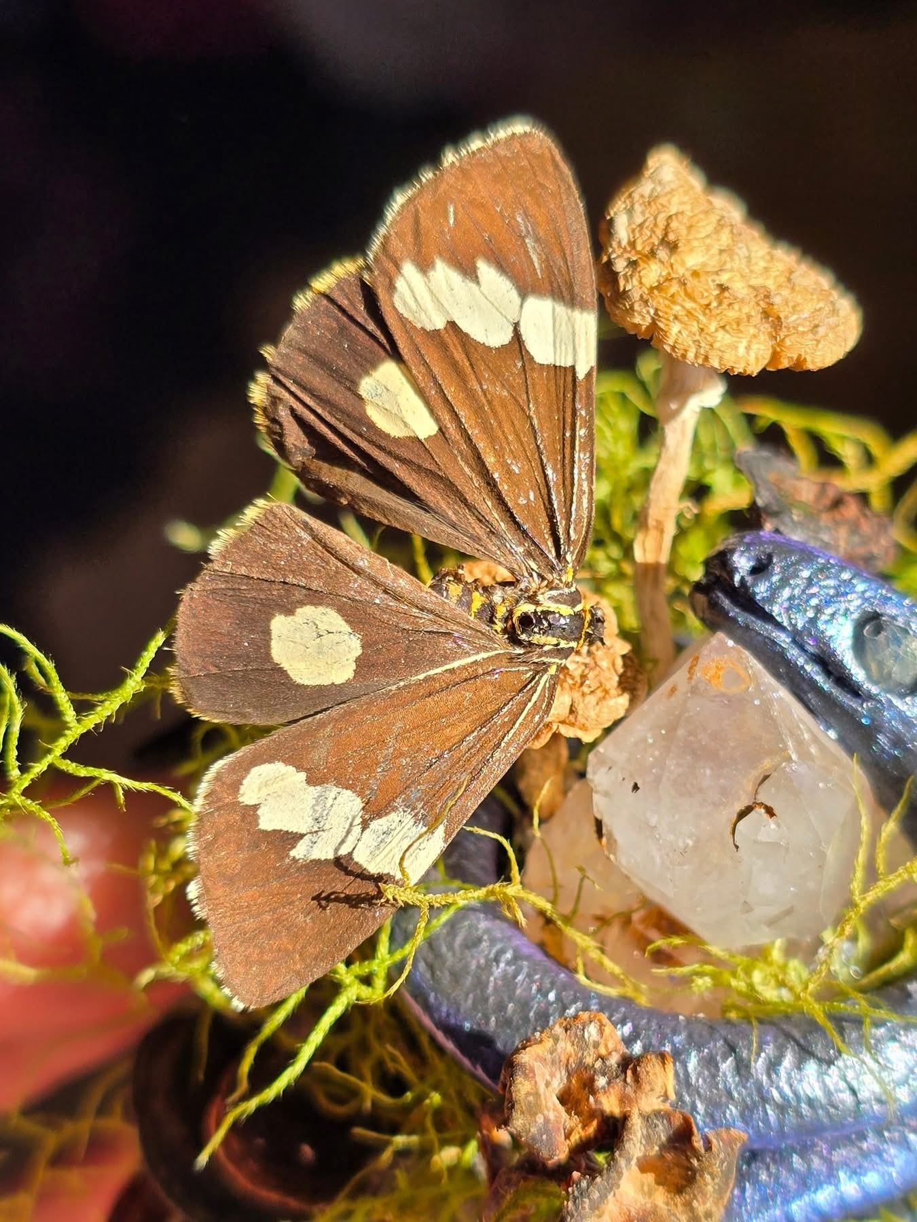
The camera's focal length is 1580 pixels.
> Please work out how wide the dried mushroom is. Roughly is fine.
I'd estimate 12mm.
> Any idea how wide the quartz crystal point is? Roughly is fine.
I'd estimate 13mm.
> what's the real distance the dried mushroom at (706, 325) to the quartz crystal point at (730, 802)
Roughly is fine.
Just about 25mm.
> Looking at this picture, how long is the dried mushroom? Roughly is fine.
24mm or so.
